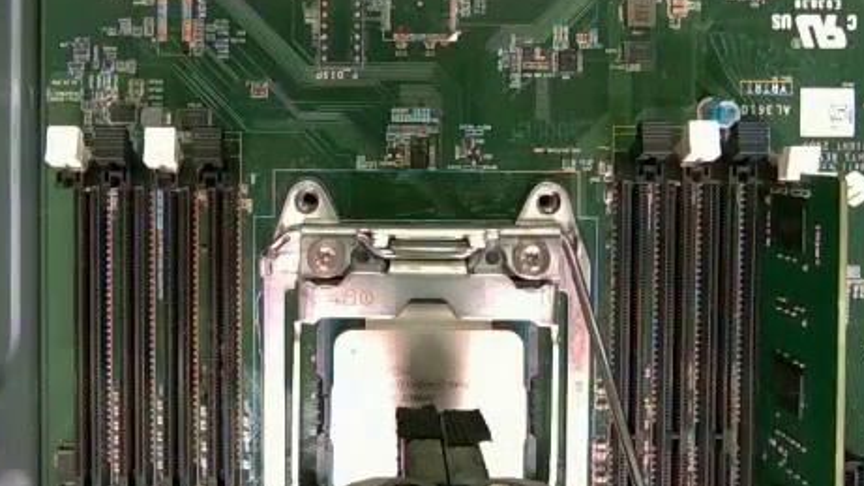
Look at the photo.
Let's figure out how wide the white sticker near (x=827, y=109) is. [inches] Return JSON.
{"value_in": 0.5}
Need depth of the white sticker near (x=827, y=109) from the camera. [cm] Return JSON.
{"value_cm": 17.4}
